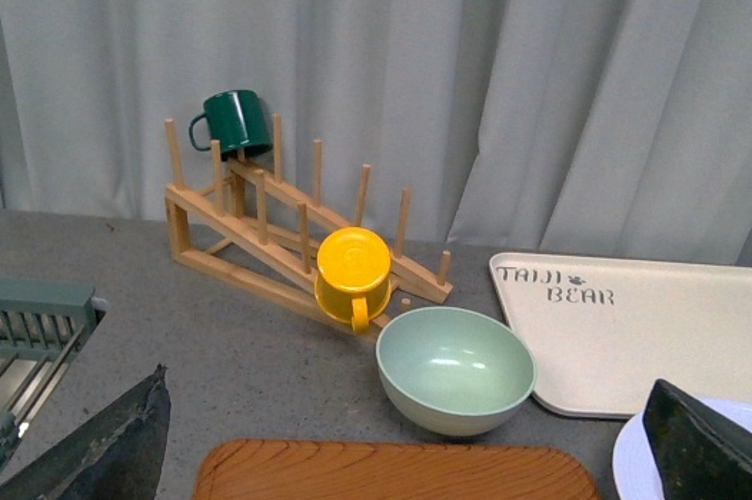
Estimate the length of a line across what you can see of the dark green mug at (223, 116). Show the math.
Physical size ~ 7.0 cm
Opposite edges: (218, 95), (233, 153)
Size in pixels = sqrt((233 - 218)**2 + (153 - 95)**2) = 60 px
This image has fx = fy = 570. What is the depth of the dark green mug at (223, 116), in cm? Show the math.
Distance from the camera = focal length * physical size / size in pixels = 570 * 7.0 / 60 = 66.5 cm
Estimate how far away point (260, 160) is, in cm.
72.1
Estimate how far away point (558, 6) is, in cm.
60.0
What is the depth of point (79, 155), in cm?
73.6
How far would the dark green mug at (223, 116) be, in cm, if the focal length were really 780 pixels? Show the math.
Distance from the camera = focal length * physical size / size in pixels = 780 * 7.0 / 60 = 91.0 cm
